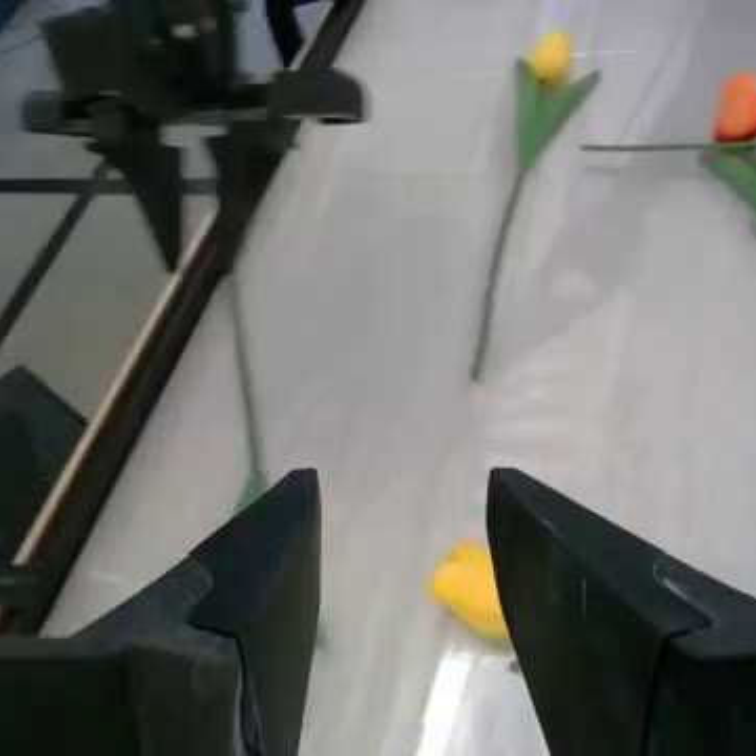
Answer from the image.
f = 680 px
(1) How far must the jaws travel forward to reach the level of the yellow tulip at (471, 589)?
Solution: 169mm
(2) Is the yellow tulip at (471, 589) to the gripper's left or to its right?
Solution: right
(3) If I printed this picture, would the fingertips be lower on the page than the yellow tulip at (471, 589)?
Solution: no
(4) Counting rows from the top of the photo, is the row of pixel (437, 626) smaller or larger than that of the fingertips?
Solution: larger
